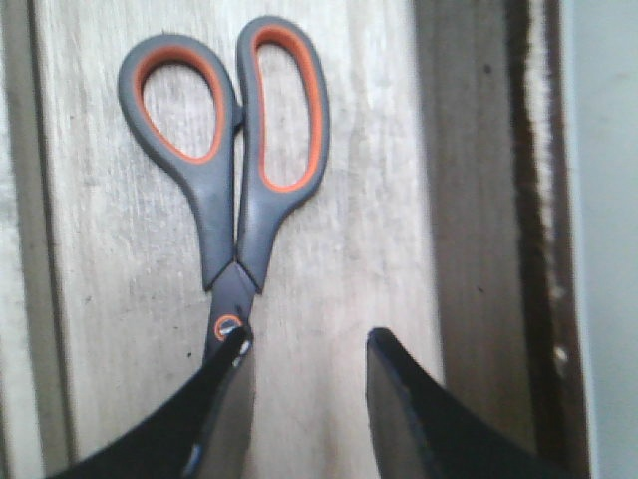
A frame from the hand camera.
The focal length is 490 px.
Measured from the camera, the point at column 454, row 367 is 0.212 meters away.
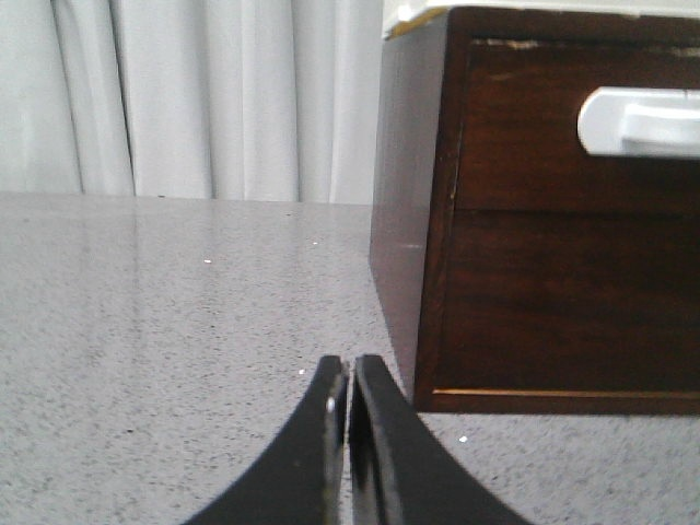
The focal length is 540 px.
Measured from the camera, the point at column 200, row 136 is 0.746 meters away.
